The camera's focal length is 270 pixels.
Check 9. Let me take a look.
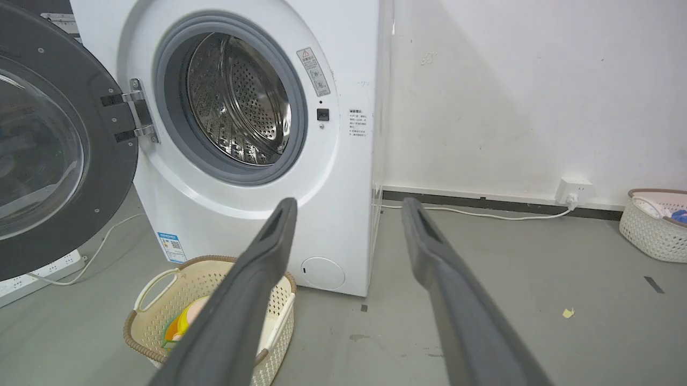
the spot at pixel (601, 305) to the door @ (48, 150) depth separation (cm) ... 20
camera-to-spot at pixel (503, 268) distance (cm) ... 77
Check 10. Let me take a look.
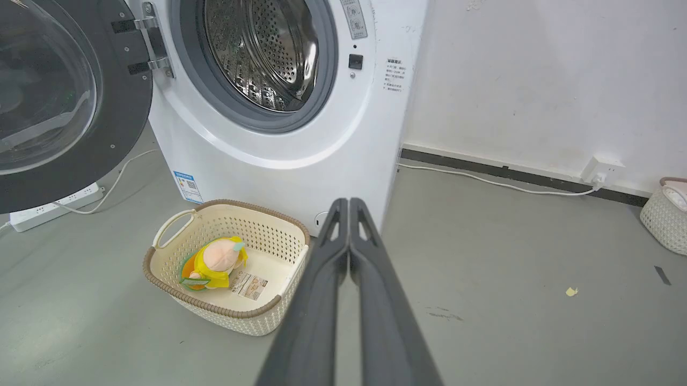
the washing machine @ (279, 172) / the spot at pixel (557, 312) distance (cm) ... 74
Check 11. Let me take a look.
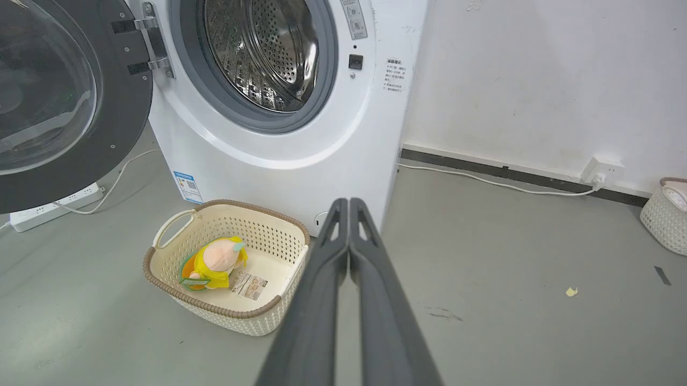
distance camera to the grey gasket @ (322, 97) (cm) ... 48
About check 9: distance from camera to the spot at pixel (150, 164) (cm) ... 62
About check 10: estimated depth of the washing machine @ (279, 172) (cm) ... 60
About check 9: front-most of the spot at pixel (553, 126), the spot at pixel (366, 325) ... spot at pixel (366, 325)
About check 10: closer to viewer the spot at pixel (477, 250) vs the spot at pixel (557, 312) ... spot at pixel (557, 312)
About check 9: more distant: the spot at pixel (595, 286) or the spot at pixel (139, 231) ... spot at pixel (139, 231)
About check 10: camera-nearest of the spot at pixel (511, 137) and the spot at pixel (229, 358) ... spot at pixel (229, 358)
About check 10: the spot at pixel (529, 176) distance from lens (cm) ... 96
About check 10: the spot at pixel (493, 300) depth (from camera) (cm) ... 63
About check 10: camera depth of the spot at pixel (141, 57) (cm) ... 49
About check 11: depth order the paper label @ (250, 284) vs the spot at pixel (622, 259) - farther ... spot at pixel (622, 259)
